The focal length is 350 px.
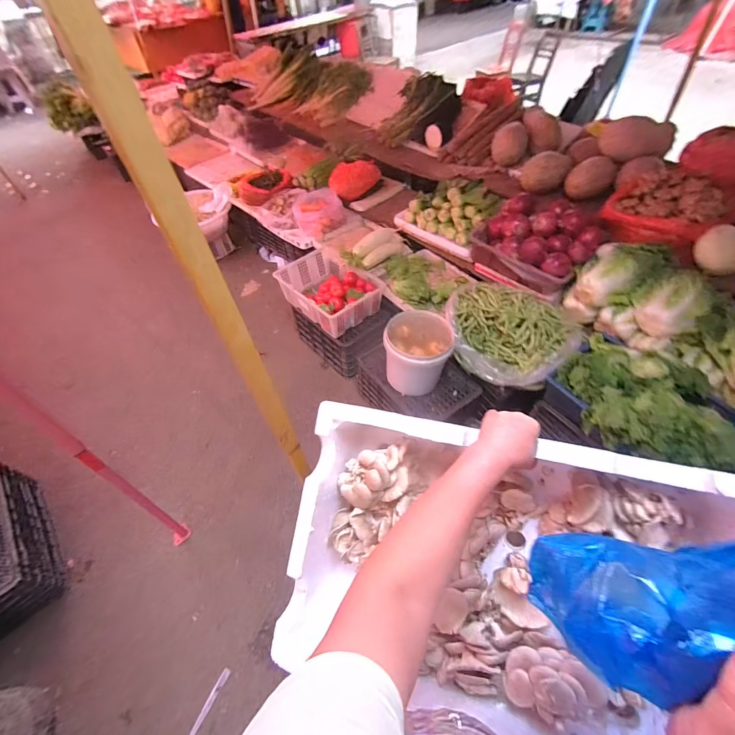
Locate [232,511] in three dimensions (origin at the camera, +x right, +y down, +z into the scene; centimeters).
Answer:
(-56.9, 60.3, 143.7)

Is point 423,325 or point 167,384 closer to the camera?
point 423,325

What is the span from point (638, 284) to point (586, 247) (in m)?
0.269

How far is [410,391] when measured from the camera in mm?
1429

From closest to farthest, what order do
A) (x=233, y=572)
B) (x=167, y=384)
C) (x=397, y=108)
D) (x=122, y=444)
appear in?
(x=233, y=572) → (x=122, y=444) → (x=167, y=384) → (x=397, y=108)

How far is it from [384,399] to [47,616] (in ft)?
5.036

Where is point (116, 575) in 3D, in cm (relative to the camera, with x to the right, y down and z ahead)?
(-98.4, 81.2, 133.3)

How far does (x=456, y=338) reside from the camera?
1.392 m

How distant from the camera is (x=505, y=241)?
4.907 ft

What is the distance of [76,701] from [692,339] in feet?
7.816

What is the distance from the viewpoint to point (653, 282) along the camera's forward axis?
1.213 m

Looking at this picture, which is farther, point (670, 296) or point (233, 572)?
point (233, 572)

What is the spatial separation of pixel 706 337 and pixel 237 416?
72.34 inches

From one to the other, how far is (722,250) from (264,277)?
2291 mm

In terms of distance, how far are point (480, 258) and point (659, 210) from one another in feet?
2.185

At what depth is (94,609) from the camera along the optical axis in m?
1.272

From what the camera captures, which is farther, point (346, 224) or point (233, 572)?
point (346, 224)

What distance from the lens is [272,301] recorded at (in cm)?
221.2

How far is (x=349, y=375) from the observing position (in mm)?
1768

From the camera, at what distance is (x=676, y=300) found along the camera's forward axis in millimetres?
1171

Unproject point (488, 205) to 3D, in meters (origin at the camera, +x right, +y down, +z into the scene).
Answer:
(0.576, -0.777, 1.675)

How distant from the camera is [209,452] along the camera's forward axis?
5.244ft

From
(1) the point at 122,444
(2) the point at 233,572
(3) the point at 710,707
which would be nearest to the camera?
(3) the point at 710,707
